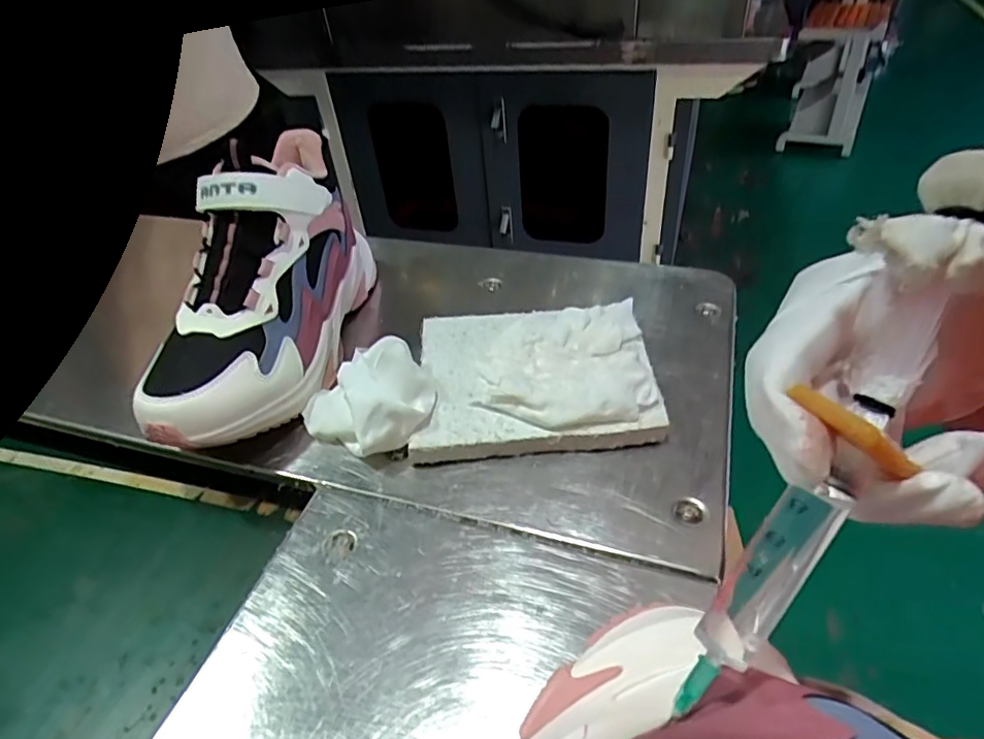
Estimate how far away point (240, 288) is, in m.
0.37
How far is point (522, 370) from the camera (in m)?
0.38
